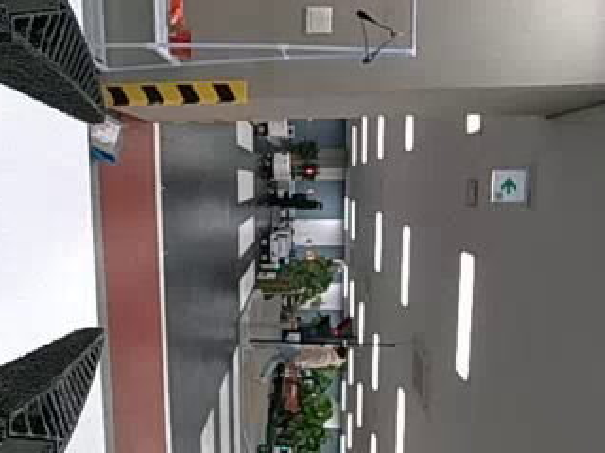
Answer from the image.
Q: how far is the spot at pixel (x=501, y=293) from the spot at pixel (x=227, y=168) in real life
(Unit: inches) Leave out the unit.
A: 152.5
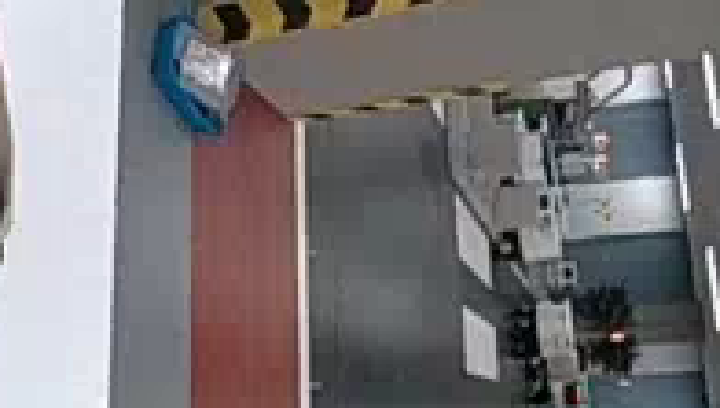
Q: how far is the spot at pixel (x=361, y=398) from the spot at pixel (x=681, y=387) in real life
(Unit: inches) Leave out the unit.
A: 440.6
